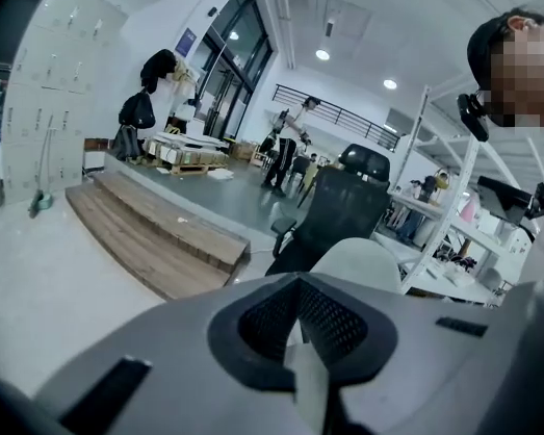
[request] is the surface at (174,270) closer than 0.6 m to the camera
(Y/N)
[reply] N
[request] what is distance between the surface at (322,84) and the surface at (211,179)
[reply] Somewhere around 6.19 m.
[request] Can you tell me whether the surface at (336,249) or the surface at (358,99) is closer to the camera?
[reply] The surface at (336,249), it seems.
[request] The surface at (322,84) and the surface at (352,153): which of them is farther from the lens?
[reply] Looks like the surface at (322,84).
